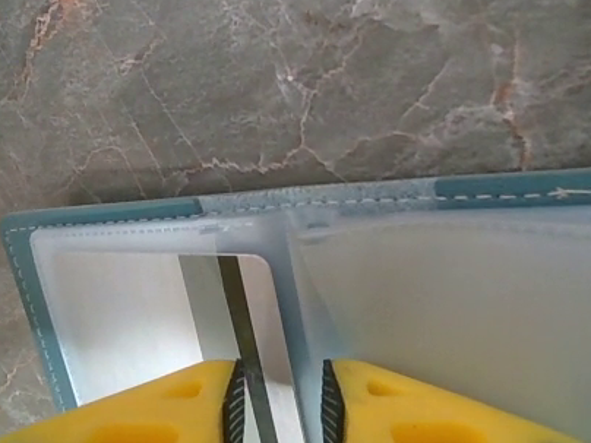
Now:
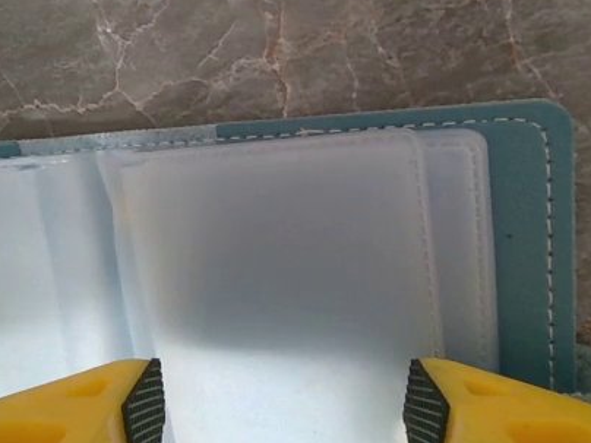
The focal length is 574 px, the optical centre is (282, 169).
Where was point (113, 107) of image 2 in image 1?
[299, 167]
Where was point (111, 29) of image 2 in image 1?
[294, 77]
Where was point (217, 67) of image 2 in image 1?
[427, 118]
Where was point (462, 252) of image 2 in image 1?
out of view
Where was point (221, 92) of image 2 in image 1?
[433, 149]
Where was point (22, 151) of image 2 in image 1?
[203, 208]
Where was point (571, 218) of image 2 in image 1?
out of view
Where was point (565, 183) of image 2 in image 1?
out of view
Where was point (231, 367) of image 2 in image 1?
out of view
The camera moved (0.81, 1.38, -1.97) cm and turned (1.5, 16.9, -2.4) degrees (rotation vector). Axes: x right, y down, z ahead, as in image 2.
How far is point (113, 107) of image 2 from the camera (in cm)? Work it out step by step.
Same point in image 1: (299, 167)
Lens distortion: small
With the camera's turn undone = (299, 167) rotated by (-1.5, -16.9, 2.4) degrees = (126, 179)
Shift in y = 179 - 107 = 72 px
Pixels from centre = 179 - 169 = 10 px
Depth = (focal length * move down - pixels from centre * move ahead) / shift = (574 * 1.38 - 10 * (-1.97)) / 72 = (792.12 - (-19.7)) / 72 = 811.82 / 72 = 11.3 cm
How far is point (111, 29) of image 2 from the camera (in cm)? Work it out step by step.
Same point in image 1: (294, 77)
Lens distortion: small
With the camera's turn undone = (294, 77) rotated by (-1.5, -16.9, 2.4) degrees = (125, 86)
Shift in y = 86 - 29 = 57 px
Pixels from centre = 86 - 169 = -83 px
Depth = (focal length * move down - pixels from centre * move ahead) / shift = (574 * 1.38 - (-83) * (-1.97)) / 57 = (792.12 - 163.51) / 57 = 628.61 / 57 = 11.0 cm
